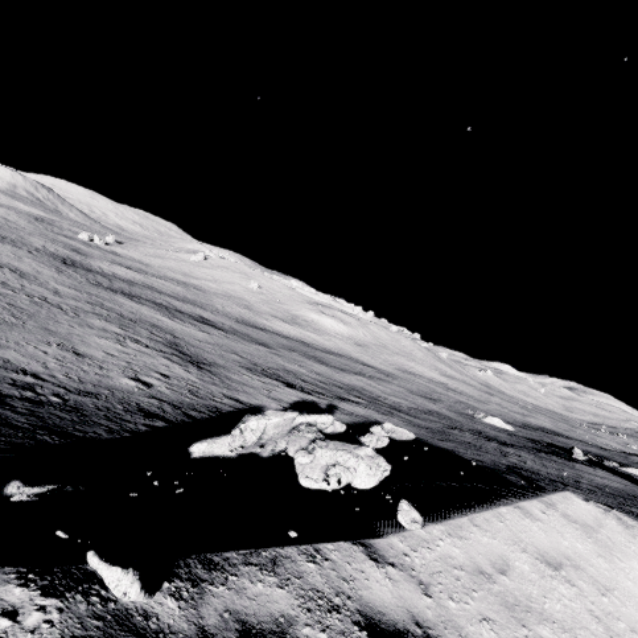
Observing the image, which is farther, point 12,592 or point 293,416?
point 293,416

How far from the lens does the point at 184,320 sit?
5301cm

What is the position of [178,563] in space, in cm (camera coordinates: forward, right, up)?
(349, -115, -203)

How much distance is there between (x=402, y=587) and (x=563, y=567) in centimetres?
369

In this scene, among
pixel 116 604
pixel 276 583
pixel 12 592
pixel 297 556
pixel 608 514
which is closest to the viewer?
pixel 12 592

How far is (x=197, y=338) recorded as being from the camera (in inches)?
1752

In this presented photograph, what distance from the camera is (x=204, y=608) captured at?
324 centimetres

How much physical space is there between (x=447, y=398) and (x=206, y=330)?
47542 mm

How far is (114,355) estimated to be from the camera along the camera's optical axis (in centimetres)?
2825

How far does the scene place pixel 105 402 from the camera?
19527 mm

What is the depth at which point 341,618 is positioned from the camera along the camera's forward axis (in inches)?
149

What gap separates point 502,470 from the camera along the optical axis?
28900mm

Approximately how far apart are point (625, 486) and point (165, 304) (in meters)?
57.5

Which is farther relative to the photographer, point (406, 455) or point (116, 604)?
point (406, 455)

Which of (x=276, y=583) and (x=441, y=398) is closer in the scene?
(x=276, y=583)

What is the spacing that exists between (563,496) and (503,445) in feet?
125

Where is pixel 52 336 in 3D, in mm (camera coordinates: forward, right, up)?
(27583, -16912, -1208)

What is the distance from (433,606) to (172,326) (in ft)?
146

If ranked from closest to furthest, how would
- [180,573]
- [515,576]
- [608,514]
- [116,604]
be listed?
[116,604]
[180,573]
[515,576]
[608,514]

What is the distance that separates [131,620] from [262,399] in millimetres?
27703

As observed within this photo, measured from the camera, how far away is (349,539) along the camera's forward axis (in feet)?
16.7

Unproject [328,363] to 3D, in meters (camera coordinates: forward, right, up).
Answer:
(62.97, 1.49, -6.96)

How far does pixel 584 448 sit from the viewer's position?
2617 inches
